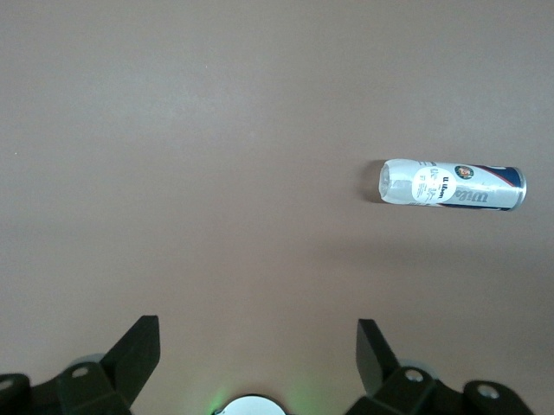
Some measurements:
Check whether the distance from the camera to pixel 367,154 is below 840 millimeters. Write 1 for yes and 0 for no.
1

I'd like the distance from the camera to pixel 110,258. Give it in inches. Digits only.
25.3

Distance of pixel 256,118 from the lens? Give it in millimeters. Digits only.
583

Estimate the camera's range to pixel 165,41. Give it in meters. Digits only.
0.562

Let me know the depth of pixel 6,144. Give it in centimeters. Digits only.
60.5

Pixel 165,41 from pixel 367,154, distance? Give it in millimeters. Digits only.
394

